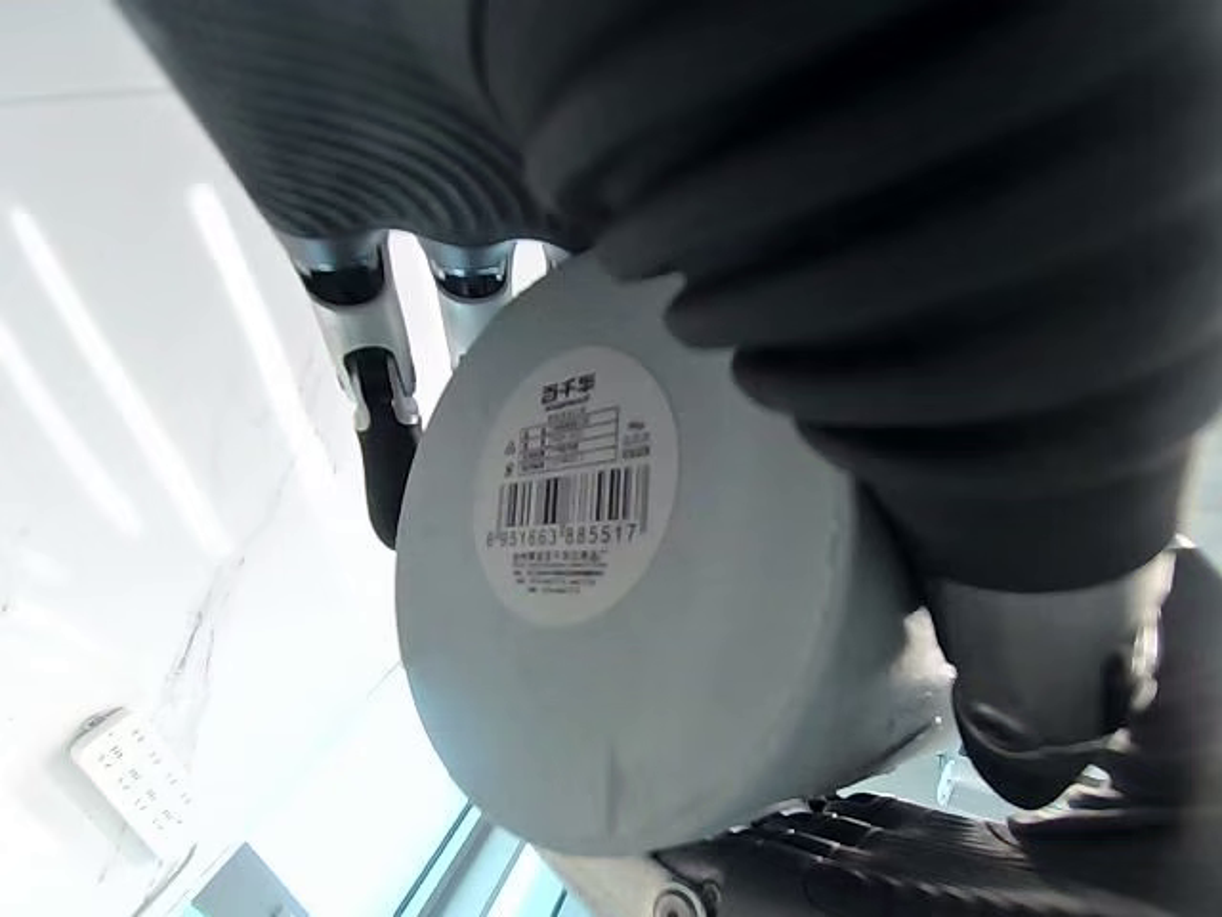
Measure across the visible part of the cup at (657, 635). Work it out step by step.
Actual size ≈ 9.1 cm
Endpoints: (514, 300), (737, 822)
Apparent size = √((737 − 514)² + (822 − 300)²) = 568 px
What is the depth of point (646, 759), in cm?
8.2
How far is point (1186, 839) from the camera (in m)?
0.083
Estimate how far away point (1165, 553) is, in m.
0.060
